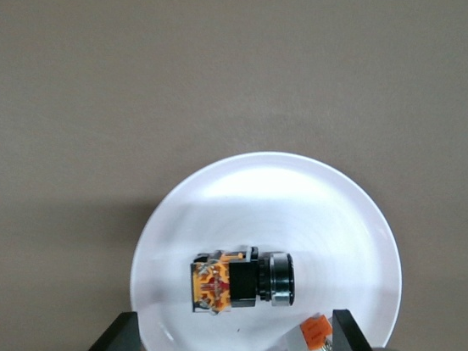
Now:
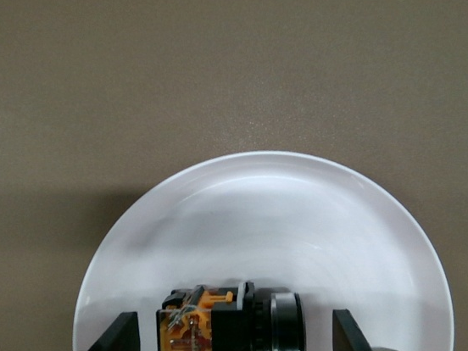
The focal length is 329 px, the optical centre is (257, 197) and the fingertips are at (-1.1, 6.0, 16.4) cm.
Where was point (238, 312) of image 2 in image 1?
[247, 264]
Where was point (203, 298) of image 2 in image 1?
[221, 257]
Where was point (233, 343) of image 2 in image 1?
[244, 286]
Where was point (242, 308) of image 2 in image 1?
[250, 261]
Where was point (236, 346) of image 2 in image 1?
[245, 288]
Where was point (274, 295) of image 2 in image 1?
[272, 255]
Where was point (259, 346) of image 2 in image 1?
[261, 287]
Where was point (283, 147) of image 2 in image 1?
[278, 149]
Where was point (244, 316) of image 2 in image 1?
[251, 267]
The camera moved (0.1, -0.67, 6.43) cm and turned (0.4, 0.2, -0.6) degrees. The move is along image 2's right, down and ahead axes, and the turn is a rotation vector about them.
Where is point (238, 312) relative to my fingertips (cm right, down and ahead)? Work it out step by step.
In image 1: (247, 264)
Lens distortion: small
Corrected for the turn = (247, 264) rotated by (-0.4, -0.2, 0.6) degrees = (245, 266)
Disparity in y = 266 − 312 = -46 px
Pixels from centre = 266 − 197 = 69 px
Depth = (focal length × move down − pixels from centre × move ahead) ÷ disparity = (329 × (-0.67) − 69 × 6.43) ÷ (-46) = (-220.43 − 443.67) ÷ (-46) = -664.1 ÷ (-46) = 14.4 cm
Right of the camera = (x − centre x) × depth ÷ focal length = (238 − 257) × 14.4 ÷ 329 = -0.8 cm
Down from the camera = (y − centre y) × depth ÷ focal length = (312 − 197) × 14.4 ÷ 329 = 5.0 cm
Offset = (right, down, depth) − fingertips = (-0.8, 5.0, 14.4) − (-1.1, 6.0, 16.4) = (0.3, -1.0, -2.0) cm
Between the fingers? maybe
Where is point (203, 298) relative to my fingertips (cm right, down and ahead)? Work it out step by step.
In image 1: (221, 257)
Lens distortion: small
Corrected for the turn = (221, 257) rotated by (-0.4, -0.2, 0.6) degrees = (219, 259)
Disparity in y = 259 − 298 = -39 px
Pixels from centre = 259 − 197 = 62 px
Depth = (focal length × move down − pixels from centre × move ahead) ÷ disparity = (329 × (-0.67) − 62 × 6.43) ÷ (-39) = (-220.43 − 398.66) ÷ (-39) = -619.09 ÷ (-39) = 15.9 cm
Right of the camera = (x − centre x) × depth ÷ focal length = (203 − 257) × 15.9 ÷ 329 = -2.6 cm
Down from the camera = (y − centre y) × depth ÷ focal length = (298 − 197) × 15.9 ÷ 329 = 4.9 cm
Offset = (right, down, depth) − fingertips = (-2.6, 4.9, 15.9) − (-1.1, 6.0, 16.4) = (-1.5, -1.1, -0.5) cm
Between the fingers? maybe
